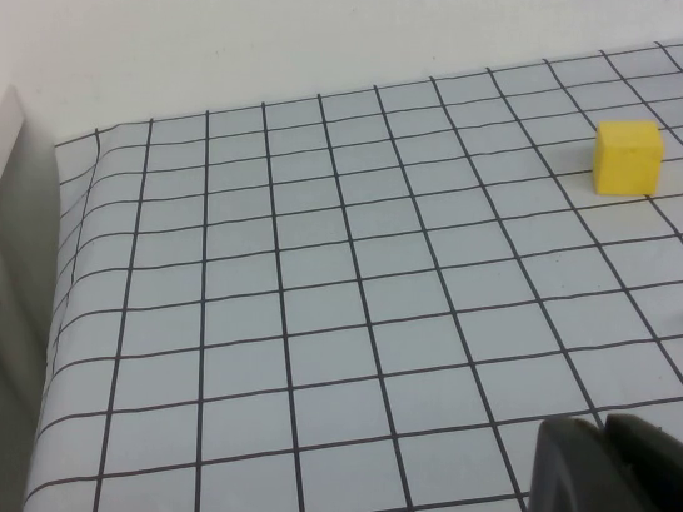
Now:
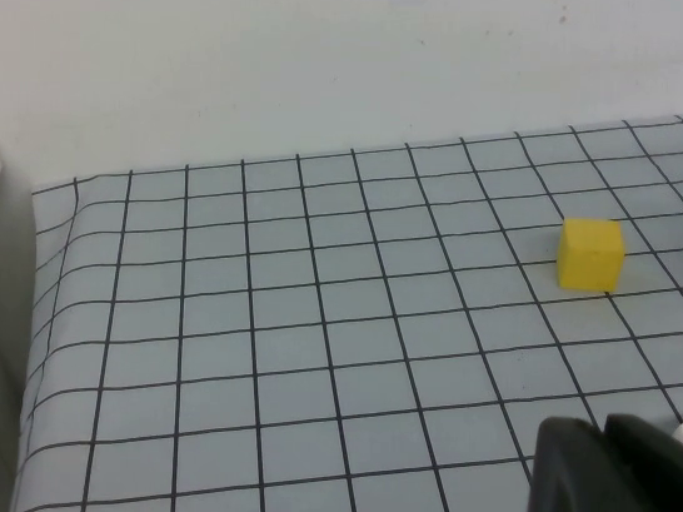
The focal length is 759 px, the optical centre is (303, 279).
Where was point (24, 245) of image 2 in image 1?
[50, 204]
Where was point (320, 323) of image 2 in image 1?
[347, 241]
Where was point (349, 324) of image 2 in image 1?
[377, 240]
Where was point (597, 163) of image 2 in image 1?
[630, 81]
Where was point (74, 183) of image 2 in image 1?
[95, 133]
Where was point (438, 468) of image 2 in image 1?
[475, 364]
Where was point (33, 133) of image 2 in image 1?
[52, 83]
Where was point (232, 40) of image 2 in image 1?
out of view
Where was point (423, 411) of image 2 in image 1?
[457, 313]
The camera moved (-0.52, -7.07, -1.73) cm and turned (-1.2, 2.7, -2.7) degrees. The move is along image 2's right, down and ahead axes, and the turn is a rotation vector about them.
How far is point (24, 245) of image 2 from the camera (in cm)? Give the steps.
In image 1: (50, 204)
Lens distortion: small
Without the rotation = (50, 204) rotated by (1.2, -2.7, 2.7) degrees = (13, 174)
Shift in y = 174 − 245 = -71 px
Pixels from centre = 174 − 279 = -105 px
Depth = (focal length × move down − pixels from centre × move ahead) / shift = (759 × (-7.07) − (-105) × (-1.73)) / (-71) = (-5366.13 − 181.65) / (-71) = -5547.78 / (-71) = 78.1 cm
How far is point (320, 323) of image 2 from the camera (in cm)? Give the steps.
In image 1: (347, 241)
Lens distortion: small
Without the rotation = (347, 241) rotated by (1.2, -2.7, 2.7) degrees = (313, 226)
Shift in y = 226 − 323 = -97 px
Pixels from centre = 226 − 279 = -53 px
Depth = (focal length × move down − pixels from centre × move ahead) / shift = (759 × (-7.07) − (-53) × (-1.73)) / (-97) = (-5366.13 − 91.69) / (-97) = -5457.82 / (-97) = 56.3 cm
